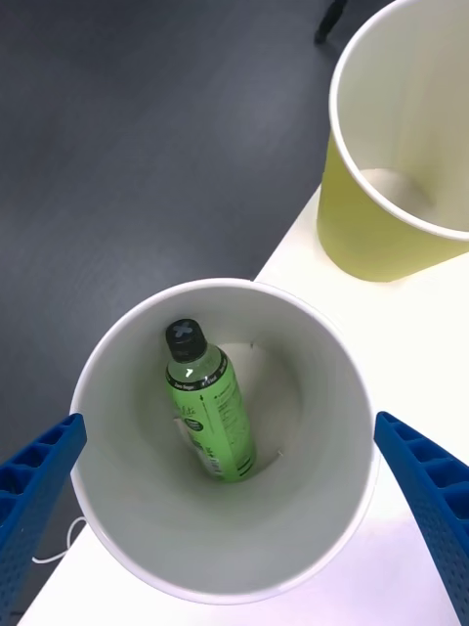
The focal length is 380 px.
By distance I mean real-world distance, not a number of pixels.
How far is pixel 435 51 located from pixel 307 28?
137.1 cm

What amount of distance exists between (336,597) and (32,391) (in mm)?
1121

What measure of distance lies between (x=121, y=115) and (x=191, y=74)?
297 mm

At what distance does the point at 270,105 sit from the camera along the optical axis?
4.508 feet

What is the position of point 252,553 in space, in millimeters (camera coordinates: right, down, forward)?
(14, 174, 279)

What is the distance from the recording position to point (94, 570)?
17.78 inches

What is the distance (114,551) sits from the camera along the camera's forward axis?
0.801 feet

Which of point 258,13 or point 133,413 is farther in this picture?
point 258,13

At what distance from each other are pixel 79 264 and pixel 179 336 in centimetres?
114.1

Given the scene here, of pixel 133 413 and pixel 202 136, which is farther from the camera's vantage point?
pixel 202 136

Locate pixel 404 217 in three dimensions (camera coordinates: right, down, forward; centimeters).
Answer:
(12.0, -6.8, 26.9)

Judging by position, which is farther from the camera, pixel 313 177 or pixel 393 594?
pixel 313 177

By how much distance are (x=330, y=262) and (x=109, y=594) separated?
484 millimetres

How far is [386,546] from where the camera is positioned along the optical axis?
443 millimetres

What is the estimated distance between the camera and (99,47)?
1.434 metres

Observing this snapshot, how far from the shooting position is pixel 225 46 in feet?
4.640

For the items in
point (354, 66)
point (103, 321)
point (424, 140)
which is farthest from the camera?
point (103, 321)

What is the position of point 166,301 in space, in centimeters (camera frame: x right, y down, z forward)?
(-4.8, -0.9, 27.6)

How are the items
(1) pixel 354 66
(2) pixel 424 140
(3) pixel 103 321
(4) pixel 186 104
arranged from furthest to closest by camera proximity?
1. (4) pixel 186 104
2. (3) pixel 103 321
3. (2) pixel 424 140
4. (1) pixel 354 66

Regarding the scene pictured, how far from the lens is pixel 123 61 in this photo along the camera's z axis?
1.421 meters

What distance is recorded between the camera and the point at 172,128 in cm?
137.3

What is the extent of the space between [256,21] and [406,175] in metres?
1.315

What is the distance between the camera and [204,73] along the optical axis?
1.401 meters
